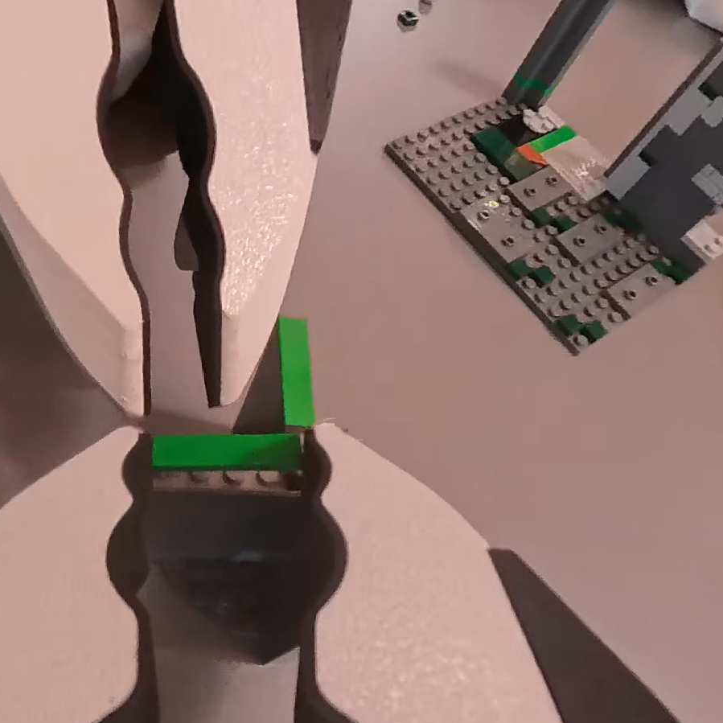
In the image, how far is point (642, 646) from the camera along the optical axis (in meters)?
0.238

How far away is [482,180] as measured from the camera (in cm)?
33.6

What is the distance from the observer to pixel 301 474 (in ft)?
0.446

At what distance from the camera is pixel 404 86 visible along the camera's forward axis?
1.193 ft

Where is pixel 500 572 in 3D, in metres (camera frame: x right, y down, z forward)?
(0.018, 0.030, 0.092)

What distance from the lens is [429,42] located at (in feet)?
1.281

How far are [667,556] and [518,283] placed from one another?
0.125m

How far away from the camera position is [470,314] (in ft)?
0.969

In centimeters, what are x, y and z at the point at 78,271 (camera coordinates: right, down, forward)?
(-5.5, -1.7, 11.9)

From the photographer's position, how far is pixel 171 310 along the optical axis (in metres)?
0.243

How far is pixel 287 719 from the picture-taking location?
0.179 m

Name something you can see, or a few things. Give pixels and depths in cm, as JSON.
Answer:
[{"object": "dark grey lego block", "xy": [232, 540], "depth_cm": 15.3}]
